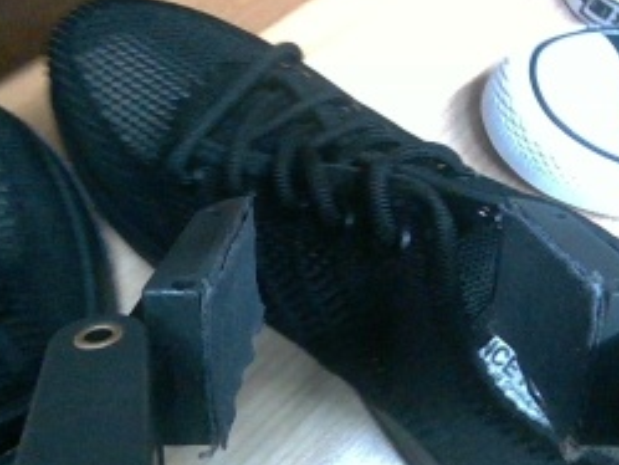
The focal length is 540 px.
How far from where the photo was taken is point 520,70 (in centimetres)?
22.2

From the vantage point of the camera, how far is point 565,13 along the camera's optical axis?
0.925 ft

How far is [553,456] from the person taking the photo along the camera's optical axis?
0.433ft

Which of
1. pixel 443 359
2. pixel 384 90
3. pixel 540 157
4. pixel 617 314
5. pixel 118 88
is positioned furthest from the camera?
pixel 384 90

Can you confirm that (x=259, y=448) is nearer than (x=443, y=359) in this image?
No

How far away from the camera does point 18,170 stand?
190 mm

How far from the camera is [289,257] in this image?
16.6cm

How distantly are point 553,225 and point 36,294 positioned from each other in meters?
0.154

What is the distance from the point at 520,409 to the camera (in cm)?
12.3

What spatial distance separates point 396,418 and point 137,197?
116 millimetres

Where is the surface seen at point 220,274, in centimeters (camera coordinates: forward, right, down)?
(8.1, -1.3, 0.6)

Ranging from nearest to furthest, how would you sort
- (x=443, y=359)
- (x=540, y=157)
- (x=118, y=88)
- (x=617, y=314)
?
1. (x=617, y=314)
2. (x=443, y=359)
3. (x=118, y=88)
4. (x=540, y=157)

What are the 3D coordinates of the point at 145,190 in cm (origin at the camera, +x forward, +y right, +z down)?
(19.2, -5.7, -1.5)

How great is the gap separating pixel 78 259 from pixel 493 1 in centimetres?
24.1

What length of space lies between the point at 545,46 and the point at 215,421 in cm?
21.4

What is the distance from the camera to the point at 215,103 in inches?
7.21

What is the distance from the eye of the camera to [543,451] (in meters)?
0.135

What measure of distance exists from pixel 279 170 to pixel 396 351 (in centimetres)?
6.4

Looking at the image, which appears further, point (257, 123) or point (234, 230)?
point (257, 123)

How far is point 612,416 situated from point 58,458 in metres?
0.074

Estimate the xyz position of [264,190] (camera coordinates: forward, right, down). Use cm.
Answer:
(16.7, -1.4, -1.3)

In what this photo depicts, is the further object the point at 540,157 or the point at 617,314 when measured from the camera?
the point at 540,157

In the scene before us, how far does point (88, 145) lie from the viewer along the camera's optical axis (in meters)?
0.199
